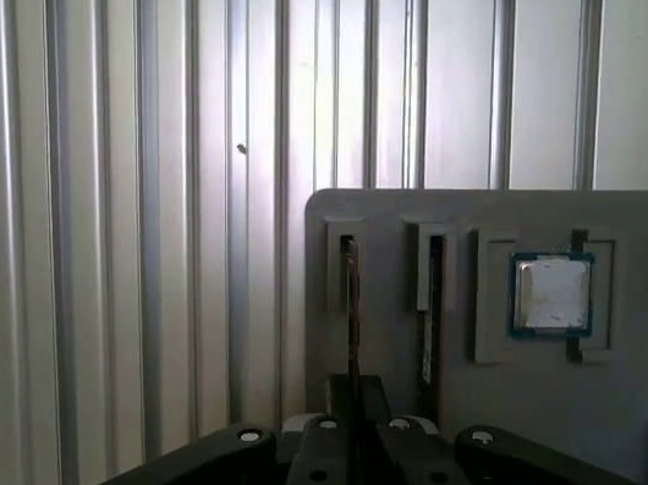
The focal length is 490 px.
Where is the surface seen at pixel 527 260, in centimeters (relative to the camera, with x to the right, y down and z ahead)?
(8.6, 0.8, 20.4)

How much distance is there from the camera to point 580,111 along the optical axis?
0.724ft

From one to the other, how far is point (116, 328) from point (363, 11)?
0.593 ft

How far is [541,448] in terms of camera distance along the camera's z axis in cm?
10.1

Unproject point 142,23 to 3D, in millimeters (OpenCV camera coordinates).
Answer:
(-80, -97, 214)

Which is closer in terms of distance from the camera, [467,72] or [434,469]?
[434,469]

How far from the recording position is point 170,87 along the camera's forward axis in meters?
0.215

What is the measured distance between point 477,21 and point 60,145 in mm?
194

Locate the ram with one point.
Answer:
(352, 296)

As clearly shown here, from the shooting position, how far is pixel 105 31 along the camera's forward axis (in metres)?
0.213

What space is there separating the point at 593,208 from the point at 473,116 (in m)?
0.067

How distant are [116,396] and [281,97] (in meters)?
0.157

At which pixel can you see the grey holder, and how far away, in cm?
(500, 401), 21.7 cm

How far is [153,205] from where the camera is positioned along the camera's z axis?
21.8cm

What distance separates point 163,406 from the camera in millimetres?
222

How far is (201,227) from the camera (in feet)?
0.717

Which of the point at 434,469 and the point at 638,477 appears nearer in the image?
the point at 434,469

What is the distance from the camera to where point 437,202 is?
0.699 feet
